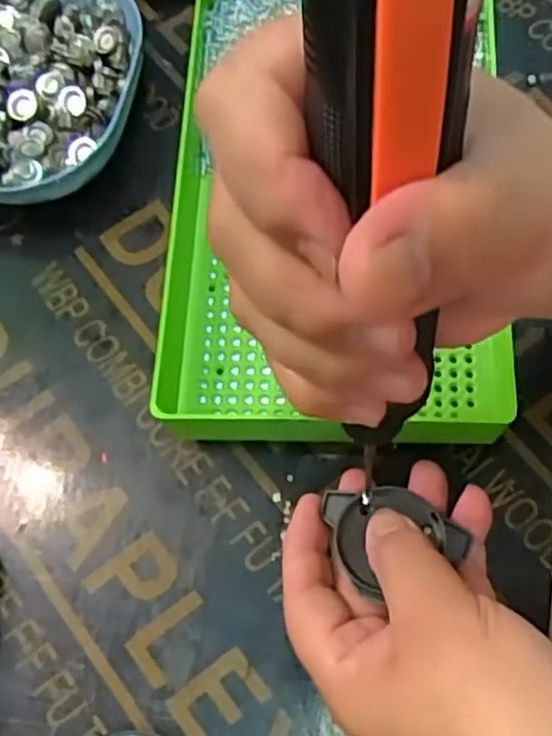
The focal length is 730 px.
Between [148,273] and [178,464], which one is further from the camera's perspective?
[148,273]

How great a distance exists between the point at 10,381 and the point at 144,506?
0.09m

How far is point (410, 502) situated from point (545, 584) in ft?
0.23

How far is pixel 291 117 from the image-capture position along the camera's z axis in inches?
6.10

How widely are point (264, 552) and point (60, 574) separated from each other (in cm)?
8.7

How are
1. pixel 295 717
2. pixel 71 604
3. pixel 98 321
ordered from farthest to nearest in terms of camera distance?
pixel 98 321 > pixel 71 604 > pixel 295 717

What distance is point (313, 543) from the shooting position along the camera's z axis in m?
0.28

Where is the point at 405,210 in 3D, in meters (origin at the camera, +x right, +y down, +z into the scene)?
(0.023, -0.028, 0.131)

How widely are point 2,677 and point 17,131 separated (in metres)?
0.26

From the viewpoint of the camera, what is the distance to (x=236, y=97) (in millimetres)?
156

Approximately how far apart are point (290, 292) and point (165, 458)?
0.599ft

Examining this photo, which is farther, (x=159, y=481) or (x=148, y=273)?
(x=148, y=273)

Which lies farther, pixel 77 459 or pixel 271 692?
pixel 77 459

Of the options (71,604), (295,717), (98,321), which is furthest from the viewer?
(98,321)

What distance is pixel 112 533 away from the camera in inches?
12.62

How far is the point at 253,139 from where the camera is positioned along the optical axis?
0.505ft

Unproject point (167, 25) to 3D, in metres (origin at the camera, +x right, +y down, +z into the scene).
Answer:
(-0.058, -0.187, 0.434)

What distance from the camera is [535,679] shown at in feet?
0.67

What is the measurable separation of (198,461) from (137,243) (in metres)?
0.12

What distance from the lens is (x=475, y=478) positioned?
31.3cm

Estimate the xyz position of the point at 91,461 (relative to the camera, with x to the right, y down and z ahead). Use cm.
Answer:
(-8.1, 4.3, 33.4)

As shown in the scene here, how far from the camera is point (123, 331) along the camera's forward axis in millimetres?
361

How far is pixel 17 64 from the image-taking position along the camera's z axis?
1.344ft
